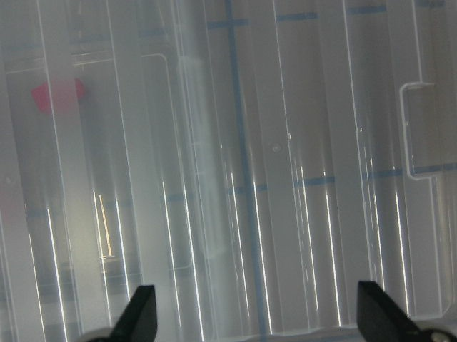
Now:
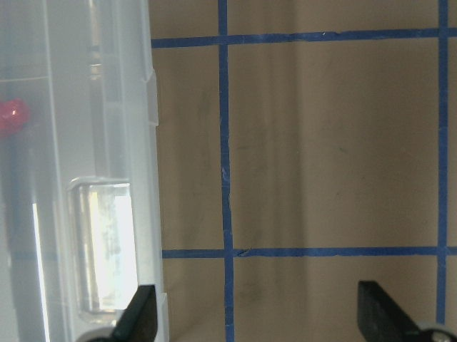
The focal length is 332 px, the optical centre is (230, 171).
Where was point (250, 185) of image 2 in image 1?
[260, 134]
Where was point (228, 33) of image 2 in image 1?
[233, 18]
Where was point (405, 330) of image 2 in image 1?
on the gripper
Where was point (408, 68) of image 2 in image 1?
[369, 37]
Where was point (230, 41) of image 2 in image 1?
[234, 24]
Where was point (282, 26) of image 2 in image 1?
[274, 10]
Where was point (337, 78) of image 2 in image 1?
[318, 47]
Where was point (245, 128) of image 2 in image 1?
[252, 90]
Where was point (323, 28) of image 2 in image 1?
[305, 10]
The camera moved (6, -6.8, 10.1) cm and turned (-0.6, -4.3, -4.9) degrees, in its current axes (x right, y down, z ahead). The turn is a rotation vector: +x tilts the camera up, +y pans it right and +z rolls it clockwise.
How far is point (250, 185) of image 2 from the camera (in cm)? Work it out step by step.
In image 1: (260, 134)
Lens distortion: small
Without the rotation = (260, 134) rotated by (0.6, 4.3, 4.9) degrees = (289, 134)
Disparity in y = 134 - 185 = -51 px
Pixels from centre = 134 - 171 = -37 px
Depth = (focal length * move down - pixels from centre * move ahead) / disparity = (332 * (-6.8) - (-37) * 10.1) / (-51) = (-2257.6 - (-373.7)) / (-51) = -1883.9 / (-51) = 36.9 cm
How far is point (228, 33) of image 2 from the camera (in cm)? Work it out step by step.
In image 1: (233, 18)
Lens distortion: small
Without the rotation = (233, 18) rotated by (0.6, 4.3, 4.9) degrees = (271, 15)
Disparity in x = 271 - 228 = 43 px
Pixels from centre = 271 - 230 = 41 px
Depth = (focal length * move right - pixels from centre * move ahead) / disparity = (332 * 6 - 41 * 10.1) / 43 = (1992 - 414.1) / 43 = 1577.9 / 43 = 36.7 cm
